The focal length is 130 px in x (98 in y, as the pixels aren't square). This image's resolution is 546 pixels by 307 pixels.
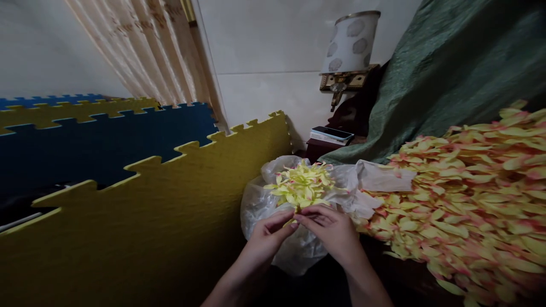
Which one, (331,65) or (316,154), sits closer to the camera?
(331,65)

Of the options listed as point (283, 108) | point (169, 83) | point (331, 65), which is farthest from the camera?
point (169, 83)

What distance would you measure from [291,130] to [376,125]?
0.411 m

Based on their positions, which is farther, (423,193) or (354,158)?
(354,158)

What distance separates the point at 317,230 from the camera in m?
0.218

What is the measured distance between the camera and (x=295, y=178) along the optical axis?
364mm

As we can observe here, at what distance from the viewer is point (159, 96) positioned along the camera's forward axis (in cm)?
108.6

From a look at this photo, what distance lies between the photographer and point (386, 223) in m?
0.307

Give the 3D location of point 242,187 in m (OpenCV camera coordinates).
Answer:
(-0.095, 0.140, 0.433)

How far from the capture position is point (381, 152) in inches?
17.57

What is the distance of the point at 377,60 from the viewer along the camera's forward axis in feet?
1.368

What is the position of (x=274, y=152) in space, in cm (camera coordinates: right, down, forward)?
(1.3, -1.7, 61.2)

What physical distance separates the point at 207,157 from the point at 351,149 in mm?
463

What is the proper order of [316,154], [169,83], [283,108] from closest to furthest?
1. [316,154]
2. [283,108]
3. [169,83]

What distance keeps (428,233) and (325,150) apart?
0.416m

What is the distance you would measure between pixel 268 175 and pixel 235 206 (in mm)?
161

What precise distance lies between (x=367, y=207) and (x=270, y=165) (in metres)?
0.301

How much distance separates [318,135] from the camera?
563 millimetres

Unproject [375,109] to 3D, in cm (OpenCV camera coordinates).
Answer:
(30.5, -17.6, 39.1)

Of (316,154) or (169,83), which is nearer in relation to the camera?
(316,154)

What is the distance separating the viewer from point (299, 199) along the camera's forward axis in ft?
1.180

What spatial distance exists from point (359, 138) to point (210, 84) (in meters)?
0.914

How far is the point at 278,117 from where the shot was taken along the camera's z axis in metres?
0.625
